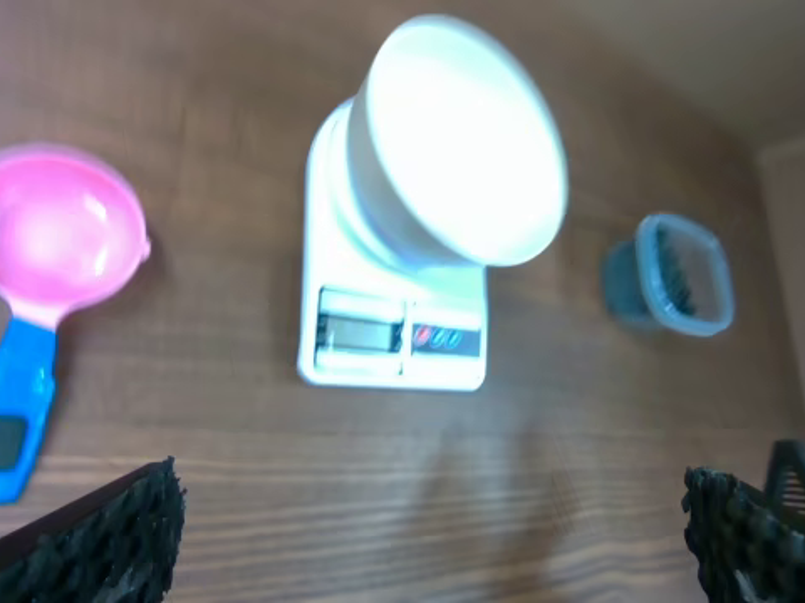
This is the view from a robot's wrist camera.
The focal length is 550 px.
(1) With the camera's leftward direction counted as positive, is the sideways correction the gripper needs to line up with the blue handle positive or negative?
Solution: Positive
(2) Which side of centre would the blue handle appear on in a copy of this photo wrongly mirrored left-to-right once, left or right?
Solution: Right
